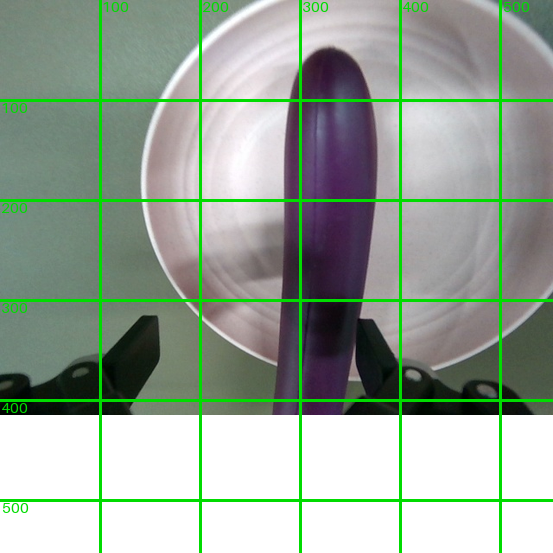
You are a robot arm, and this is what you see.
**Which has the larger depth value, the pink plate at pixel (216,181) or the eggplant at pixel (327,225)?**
the pink plate

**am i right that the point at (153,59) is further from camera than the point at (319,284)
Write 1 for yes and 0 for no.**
1

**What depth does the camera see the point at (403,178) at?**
159 mm

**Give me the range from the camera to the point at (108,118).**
178 mm

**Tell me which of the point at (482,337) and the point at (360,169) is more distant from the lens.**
the point at (482,337)

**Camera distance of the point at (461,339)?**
172 mm

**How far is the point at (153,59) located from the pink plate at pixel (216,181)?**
67 mm

